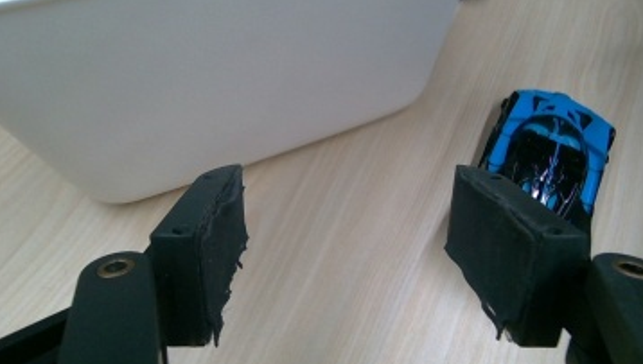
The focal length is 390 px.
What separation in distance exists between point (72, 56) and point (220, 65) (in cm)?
5.8

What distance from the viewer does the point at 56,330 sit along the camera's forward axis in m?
0.063

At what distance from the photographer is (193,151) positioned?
8.72 inches

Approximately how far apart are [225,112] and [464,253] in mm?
150

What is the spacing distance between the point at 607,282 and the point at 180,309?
0.074m

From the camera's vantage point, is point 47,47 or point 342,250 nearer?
point 47,47

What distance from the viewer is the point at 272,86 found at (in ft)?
0.670

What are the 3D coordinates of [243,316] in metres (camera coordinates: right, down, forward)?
(-0.043, 0.074, 0.213)

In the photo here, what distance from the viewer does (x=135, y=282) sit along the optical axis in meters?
0.064

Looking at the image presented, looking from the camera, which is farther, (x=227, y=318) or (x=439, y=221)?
(x=439, y=221)

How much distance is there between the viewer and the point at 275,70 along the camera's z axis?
0.196 metres

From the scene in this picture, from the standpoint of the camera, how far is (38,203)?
248 millimetres

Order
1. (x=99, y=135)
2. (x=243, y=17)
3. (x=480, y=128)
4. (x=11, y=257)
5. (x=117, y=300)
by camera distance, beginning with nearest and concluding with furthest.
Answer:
1. (x=117, y=300)
2. (x=243, y=17)
3. (x=99, y=135)
4. (x=11, y=257)
5. (x=480, y=128)

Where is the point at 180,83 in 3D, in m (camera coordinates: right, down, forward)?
(-0.065, -0.045, 0.177)

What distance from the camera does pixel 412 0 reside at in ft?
0.643

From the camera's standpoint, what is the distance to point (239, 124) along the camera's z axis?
0.219 metres

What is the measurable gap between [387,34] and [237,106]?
89 mm
